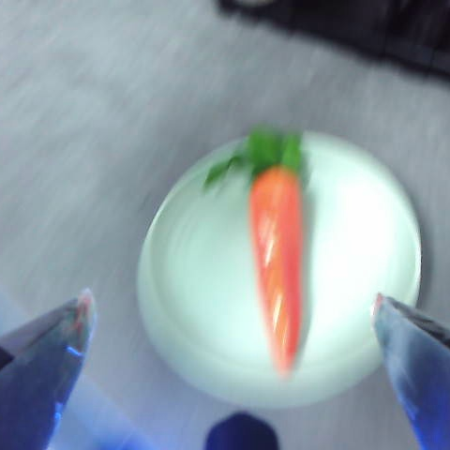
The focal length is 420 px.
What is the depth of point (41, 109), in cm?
45.9
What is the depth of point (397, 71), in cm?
37.0
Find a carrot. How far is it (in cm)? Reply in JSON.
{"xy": [270, 154], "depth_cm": 33.3}
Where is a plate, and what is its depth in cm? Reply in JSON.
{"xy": [197, 283], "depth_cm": 32.9}
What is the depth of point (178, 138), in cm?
39.7
